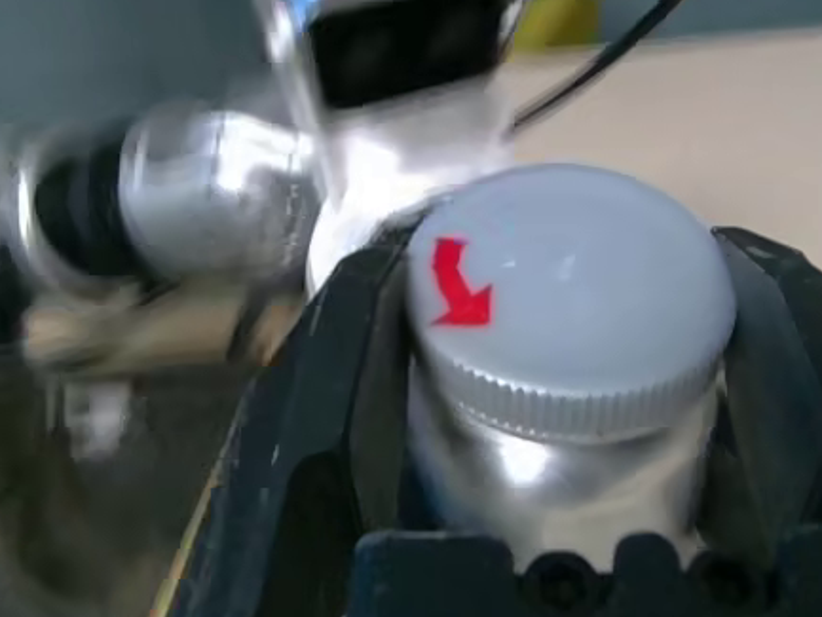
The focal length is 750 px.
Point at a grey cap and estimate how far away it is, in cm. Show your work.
Location: (572, 295)
Edge pixels: (409, 302), (733, 302)
Size in the image = 733 − 409 = 324 px
Actual size ≈ 4.7 cm
Depth = focal length × actual size / size in the image = 750 × 4.7 / 324 = 10.9 cm
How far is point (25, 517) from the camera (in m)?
0.77
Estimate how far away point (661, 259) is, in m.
0.11
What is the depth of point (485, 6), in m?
0.15
